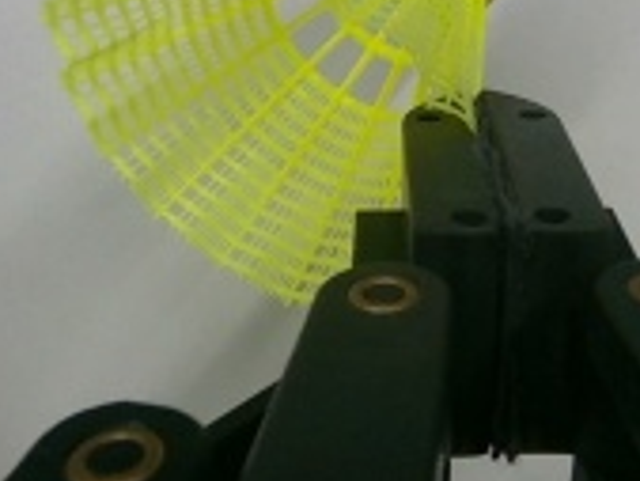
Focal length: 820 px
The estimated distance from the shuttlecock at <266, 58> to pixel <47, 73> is 69 mm.
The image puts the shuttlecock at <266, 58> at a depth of 144 mm.
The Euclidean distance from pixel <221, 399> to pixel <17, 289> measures 49 mm.
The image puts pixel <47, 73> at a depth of 190 mm.
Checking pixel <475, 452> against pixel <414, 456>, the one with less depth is pixel <414, 456>.
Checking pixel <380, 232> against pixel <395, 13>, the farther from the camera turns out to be pixel <395, 13>.
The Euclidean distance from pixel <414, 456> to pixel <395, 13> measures 82 mm.
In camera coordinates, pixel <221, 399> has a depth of 166 mm.
